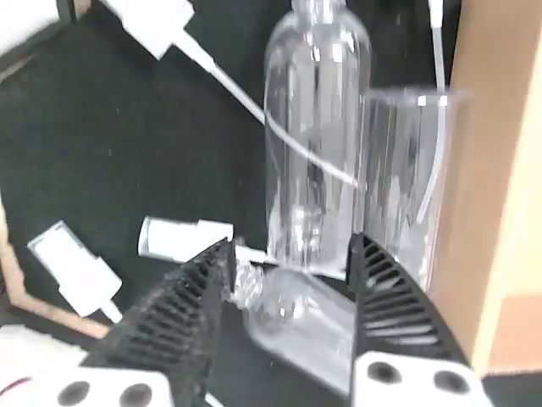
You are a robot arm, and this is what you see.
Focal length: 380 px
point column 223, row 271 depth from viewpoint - 12 centimeters
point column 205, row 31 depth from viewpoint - 16 centimeters
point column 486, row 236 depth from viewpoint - 15 centimeters
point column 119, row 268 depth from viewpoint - 19 centimeters
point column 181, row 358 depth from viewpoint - 8 centimeters
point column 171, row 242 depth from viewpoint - 18 centimeters
